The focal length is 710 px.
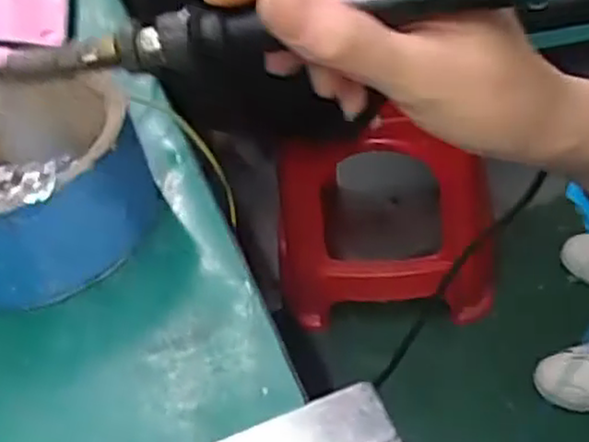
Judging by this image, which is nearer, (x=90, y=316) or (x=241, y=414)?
(x=241, y=414)

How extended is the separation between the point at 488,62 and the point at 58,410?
8.98 inches

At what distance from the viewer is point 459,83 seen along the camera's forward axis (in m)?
0.23

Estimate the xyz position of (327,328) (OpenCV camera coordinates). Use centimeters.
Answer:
(5.9, 18.7, 123.3)

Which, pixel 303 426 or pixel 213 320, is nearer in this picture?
pixel 303 426

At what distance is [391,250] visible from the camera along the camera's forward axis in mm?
1458

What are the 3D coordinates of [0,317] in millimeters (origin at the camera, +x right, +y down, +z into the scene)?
(-140, 47, 364)

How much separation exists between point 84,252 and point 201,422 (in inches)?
4.04

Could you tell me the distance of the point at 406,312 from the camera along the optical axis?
120.9 centimetres

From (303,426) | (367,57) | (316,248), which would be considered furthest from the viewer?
(316,248)

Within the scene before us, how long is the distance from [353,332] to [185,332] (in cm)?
92.9

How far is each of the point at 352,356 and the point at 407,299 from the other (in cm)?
16.1

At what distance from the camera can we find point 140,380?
32.2 cm

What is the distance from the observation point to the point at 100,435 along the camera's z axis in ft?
1.00

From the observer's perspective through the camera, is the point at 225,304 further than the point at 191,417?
Yes

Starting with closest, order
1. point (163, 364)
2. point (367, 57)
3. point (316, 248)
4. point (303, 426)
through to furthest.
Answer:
point (367, 57), point (303, 426), point (163, 364), point (316, 248)

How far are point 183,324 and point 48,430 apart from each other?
0.230ft

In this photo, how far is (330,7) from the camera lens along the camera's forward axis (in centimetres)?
22.5

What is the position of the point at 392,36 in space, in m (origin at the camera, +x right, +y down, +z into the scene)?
(0.032, -0.060, 0.229)

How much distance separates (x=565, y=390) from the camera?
42.02 inches

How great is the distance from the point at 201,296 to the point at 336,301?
2.830ft

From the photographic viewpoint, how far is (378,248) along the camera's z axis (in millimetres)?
1449

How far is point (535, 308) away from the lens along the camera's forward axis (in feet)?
4.08
